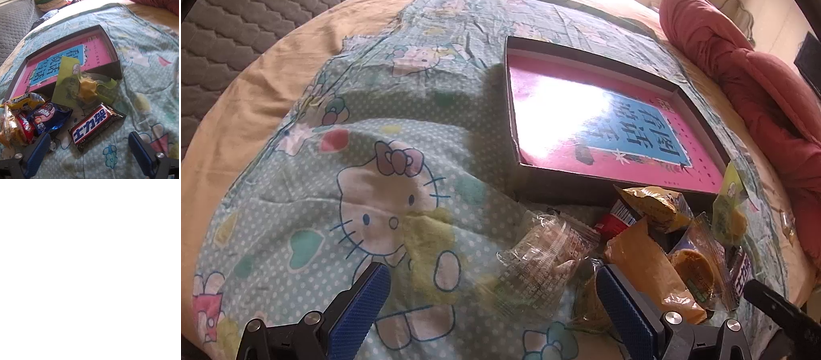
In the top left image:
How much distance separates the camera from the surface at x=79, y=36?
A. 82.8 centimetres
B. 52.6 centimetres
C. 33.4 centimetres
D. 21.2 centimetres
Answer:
C
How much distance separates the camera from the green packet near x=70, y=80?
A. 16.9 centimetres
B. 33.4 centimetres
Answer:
A
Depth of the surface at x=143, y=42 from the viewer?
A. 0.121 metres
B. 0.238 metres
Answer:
B
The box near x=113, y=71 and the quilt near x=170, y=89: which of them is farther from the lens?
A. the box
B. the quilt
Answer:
A
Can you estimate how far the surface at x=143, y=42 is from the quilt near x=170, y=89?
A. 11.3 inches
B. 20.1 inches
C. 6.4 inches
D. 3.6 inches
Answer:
C
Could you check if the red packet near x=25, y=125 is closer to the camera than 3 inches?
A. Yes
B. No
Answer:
B
